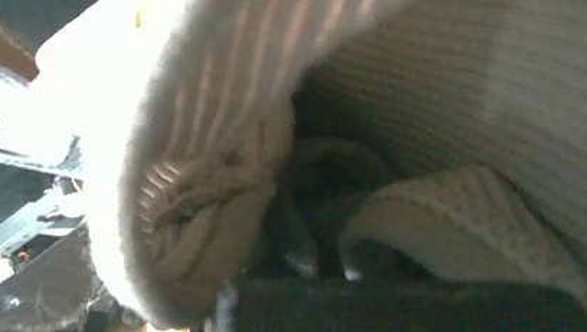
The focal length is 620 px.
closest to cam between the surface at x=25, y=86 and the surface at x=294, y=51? The surface at x=294, y=51.
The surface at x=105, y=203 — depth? 7cm.
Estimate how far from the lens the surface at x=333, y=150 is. 10cm.
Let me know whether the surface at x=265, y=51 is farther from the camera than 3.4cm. Yep.
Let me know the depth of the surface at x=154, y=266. 7cm.
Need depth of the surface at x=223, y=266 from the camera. 8cm.
